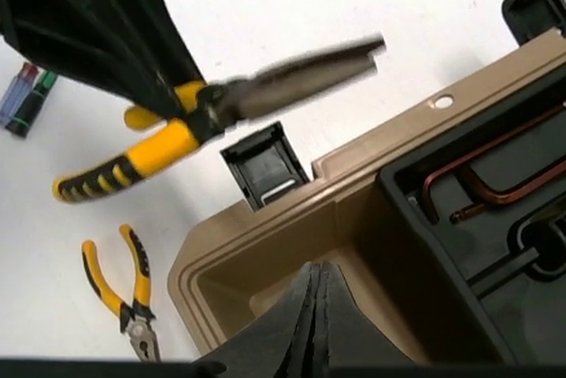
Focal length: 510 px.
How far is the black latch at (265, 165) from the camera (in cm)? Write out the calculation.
True span ≈ 4.8 cm
Endpoints: (236, 182), (293, 150)
Span in the image = √((293 - 236)² + (182 - 150)²) = 65 px
Distance = focal length · true span / span in the image = 510 · 4.8 / 65 = 37.7 cm
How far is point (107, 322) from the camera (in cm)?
48.3
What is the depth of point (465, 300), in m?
0.318
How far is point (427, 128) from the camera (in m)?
0.344
